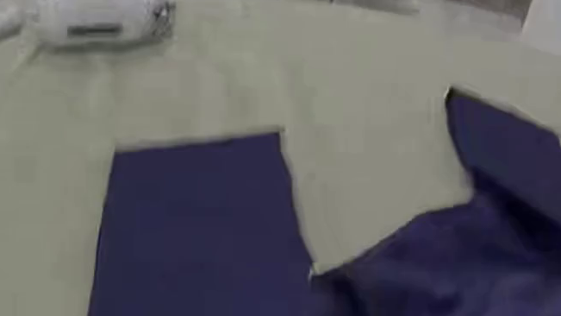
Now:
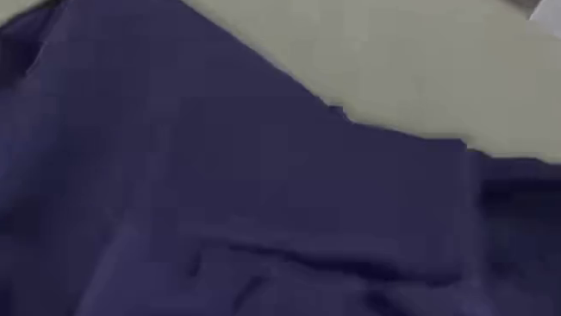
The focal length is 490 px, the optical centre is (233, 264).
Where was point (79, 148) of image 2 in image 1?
out of view
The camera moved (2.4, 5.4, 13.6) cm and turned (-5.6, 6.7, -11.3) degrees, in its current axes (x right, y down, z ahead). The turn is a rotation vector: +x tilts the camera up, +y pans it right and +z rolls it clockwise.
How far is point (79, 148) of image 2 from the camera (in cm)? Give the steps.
Same point in image 1: out of view, so can't triangulate
Estimated depth ≈ 16.0 cm
